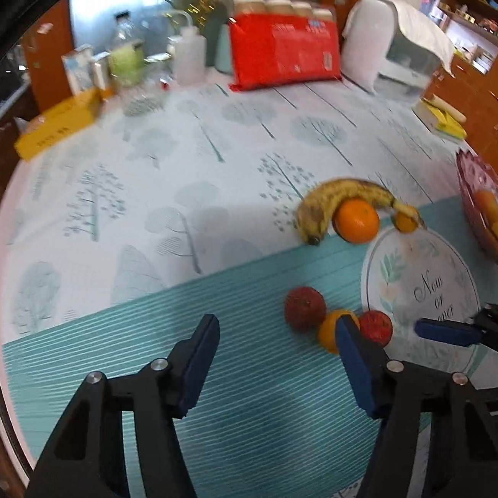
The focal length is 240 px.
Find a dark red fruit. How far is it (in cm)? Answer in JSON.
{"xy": [304, 305], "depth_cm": 16.7}
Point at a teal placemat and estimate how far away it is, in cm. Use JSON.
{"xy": [276, 424], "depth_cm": 14.9}
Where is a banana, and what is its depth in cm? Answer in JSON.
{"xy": [316, 210], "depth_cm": 20.0}
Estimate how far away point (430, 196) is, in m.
0.298
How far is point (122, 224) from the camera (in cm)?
20.1
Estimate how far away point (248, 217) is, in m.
0.226
